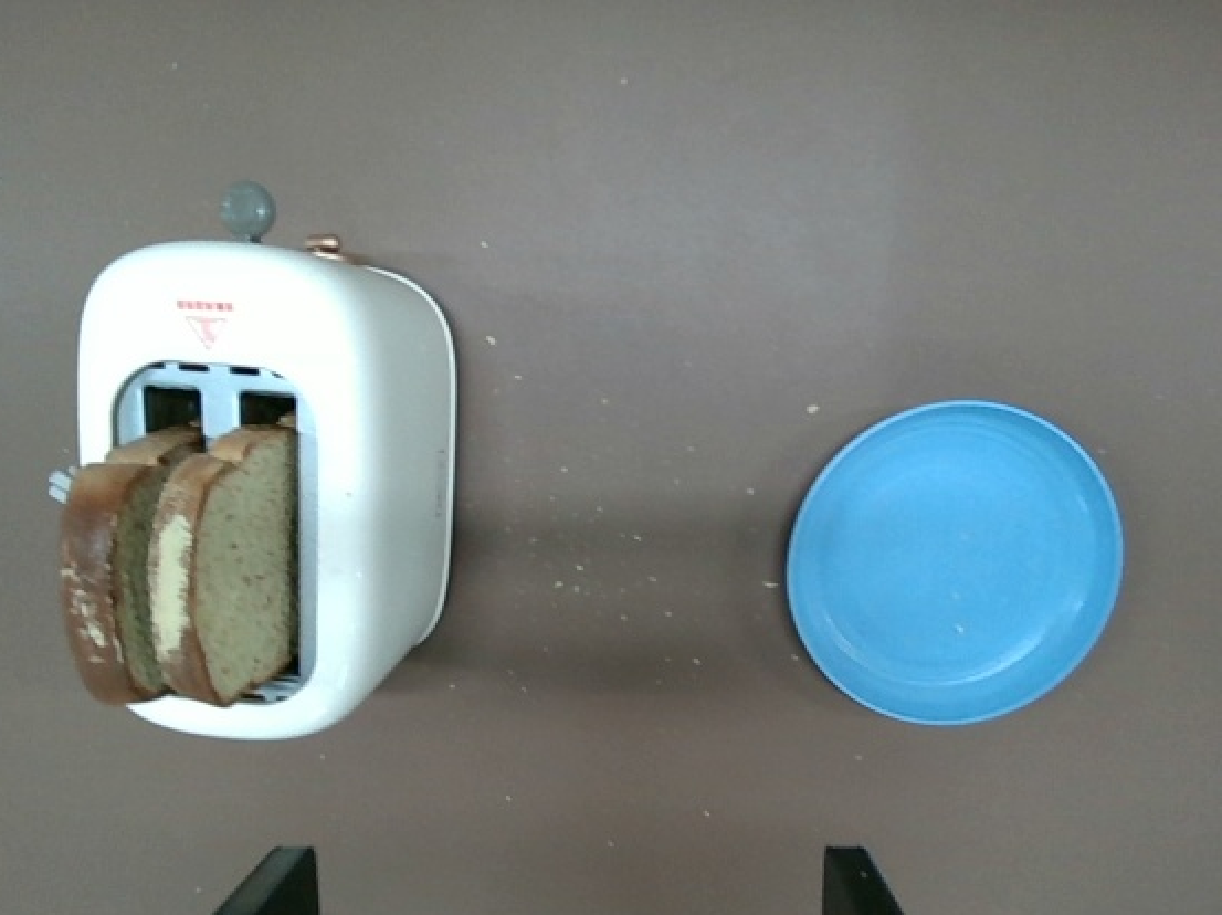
For the blue plate, the width is 19.8 cm.
From the camera's viewpoint, the closer of the bread slice at (107, 518) and the blue plate is the bread slice.
